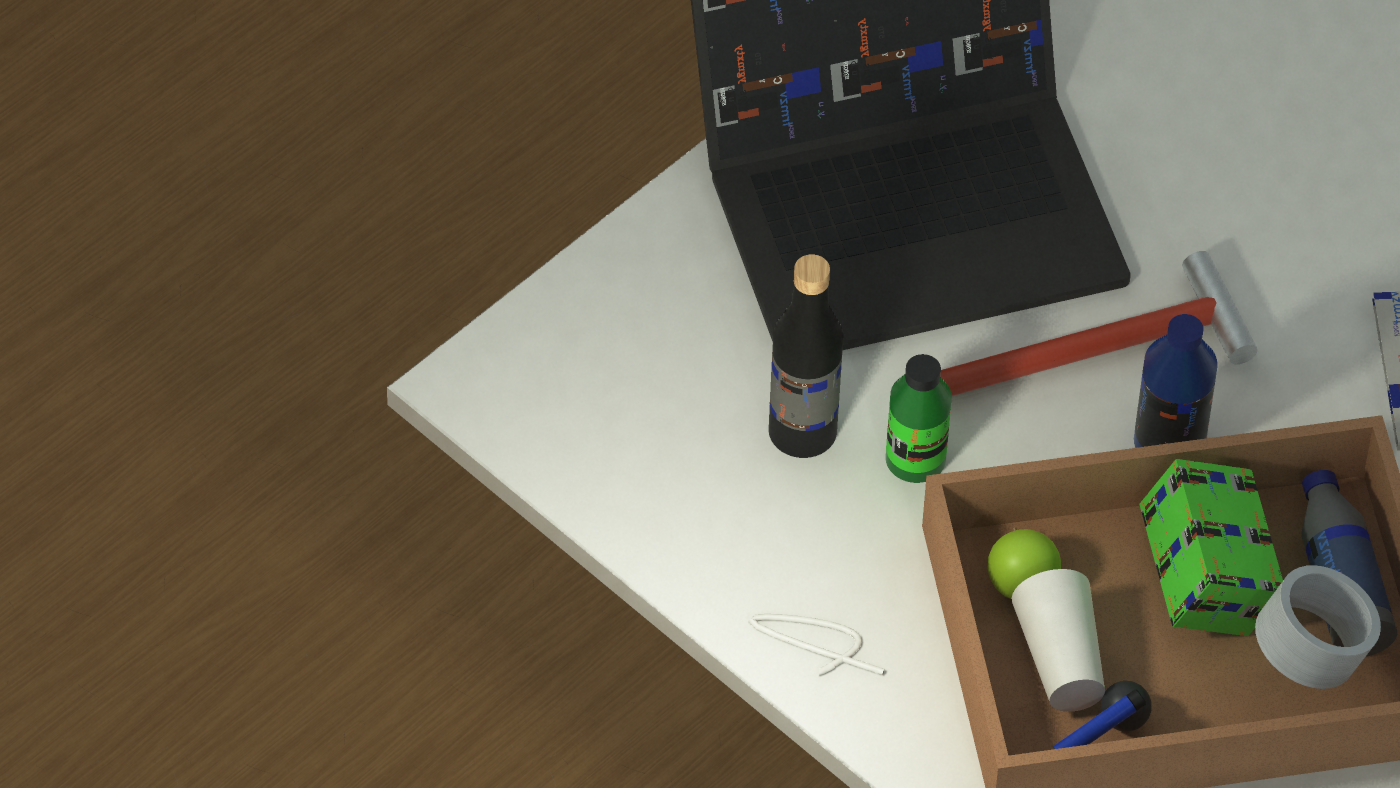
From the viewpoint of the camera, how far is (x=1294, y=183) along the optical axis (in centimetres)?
528.6

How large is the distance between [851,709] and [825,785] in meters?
0.82

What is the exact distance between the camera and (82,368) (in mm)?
6035

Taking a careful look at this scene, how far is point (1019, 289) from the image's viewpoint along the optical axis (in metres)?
5.19

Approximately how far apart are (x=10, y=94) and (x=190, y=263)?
0.993 ft

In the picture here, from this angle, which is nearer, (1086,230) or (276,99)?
(1086,230)

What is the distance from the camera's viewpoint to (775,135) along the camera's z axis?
17.274ft

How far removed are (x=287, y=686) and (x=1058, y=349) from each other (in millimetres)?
1039

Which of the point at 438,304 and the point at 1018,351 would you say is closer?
the point at 1018,351

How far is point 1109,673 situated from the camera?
4963 mm

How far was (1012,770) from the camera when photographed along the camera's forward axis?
482.5 cm

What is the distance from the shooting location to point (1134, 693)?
488.4cm

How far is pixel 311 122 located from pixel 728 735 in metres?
0.89

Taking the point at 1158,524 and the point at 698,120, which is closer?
the point at 1158,524

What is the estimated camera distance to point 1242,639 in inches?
196.32

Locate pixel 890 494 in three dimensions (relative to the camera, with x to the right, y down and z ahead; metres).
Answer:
(0.165, 0.087, 5.073)

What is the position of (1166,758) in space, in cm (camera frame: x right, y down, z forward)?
(38.6, 30.2, 485.2)
